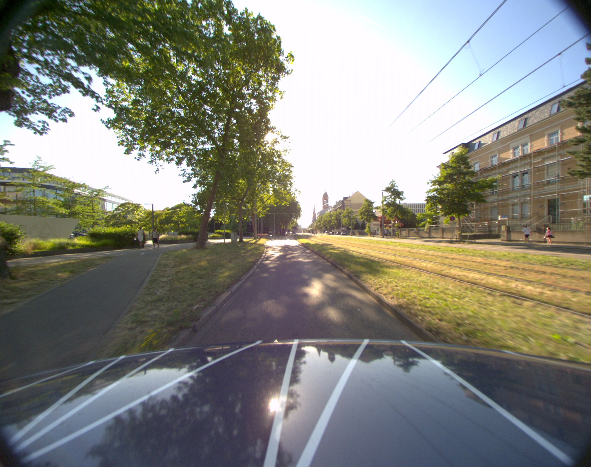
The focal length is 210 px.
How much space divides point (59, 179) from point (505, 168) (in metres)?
66.7

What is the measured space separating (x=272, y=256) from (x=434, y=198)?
21.1m

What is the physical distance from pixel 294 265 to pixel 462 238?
23900mm

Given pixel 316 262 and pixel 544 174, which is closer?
pixel 316 262

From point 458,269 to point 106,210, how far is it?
54660 mm

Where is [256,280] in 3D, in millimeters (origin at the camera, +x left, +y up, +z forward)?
(1434, -1611, 7453)

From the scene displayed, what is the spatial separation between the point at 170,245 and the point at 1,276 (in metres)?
17.1

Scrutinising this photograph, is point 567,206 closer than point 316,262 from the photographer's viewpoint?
No

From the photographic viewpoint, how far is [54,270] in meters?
8.24

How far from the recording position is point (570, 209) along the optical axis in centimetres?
2456

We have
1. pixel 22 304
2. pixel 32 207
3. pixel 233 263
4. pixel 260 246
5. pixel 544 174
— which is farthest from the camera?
pixel 32 207

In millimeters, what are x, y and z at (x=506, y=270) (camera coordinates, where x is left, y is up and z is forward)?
(-7183, -1172, 7094)

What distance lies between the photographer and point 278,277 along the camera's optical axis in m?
7.84

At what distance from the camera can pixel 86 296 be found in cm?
506

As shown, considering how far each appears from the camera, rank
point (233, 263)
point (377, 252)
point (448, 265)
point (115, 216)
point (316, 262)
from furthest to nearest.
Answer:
1. point (115, 216)
2. point (377, 252)
3. point (316, 262)
4. point (233, 263)
5. point (448, 265)

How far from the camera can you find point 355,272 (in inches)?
293

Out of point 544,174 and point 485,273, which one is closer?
point 485,273

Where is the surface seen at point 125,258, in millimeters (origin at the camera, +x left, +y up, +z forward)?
(9778, -1262, 11856)

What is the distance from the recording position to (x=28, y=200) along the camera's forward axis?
28543 mm

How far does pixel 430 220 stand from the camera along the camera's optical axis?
42859 millimetres

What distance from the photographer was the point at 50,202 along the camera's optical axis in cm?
2905

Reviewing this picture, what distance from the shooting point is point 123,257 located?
12200 mm

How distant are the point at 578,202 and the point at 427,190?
16372 millimetres
